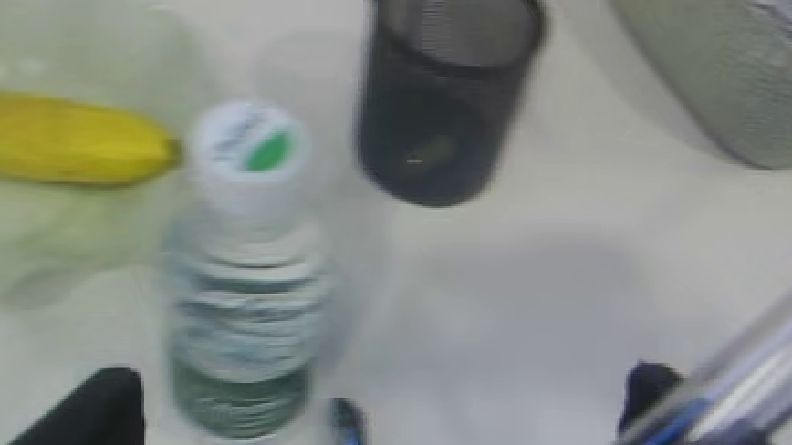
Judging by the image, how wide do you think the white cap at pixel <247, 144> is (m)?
0.032 metres
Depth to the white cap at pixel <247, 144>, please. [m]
0.245 metres
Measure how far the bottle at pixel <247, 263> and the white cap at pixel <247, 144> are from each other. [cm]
4.3 centimetres
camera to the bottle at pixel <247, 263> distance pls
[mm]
271 millimetres
